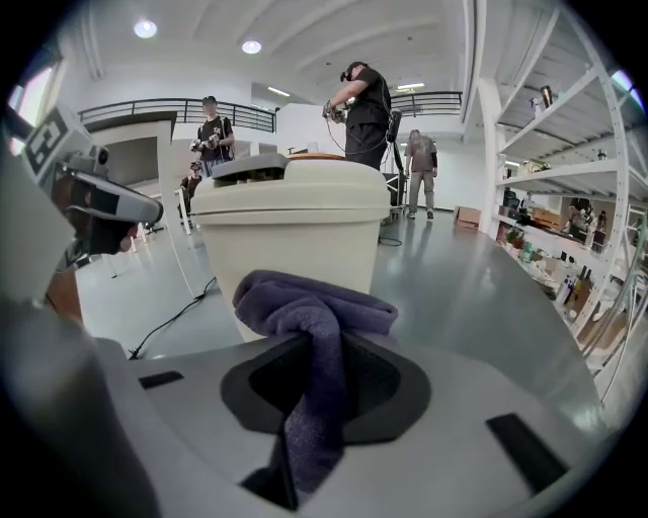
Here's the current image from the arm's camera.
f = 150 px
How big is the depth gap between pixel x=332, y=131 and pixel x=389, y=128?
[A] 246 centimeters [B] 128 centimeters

A

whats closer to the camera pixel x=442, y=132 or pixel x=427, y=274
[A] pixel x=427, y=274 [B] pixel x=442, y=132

A

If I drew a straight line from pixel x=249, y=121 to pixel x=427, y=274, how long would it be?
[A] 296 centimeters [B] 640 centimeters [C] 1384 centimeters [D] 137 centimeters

B

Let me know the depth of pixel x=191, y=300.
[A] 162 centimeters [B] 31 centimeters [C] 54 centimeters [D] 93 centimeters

C

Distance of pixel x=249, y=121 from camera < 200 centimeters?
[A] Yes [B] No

B

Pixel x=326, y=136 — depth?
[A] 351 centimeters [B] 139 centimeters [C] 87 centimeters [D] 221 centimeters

A

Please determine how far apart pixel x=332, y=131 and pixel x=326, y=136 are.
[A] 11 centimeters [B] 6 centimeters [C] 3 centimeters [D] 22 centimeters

D

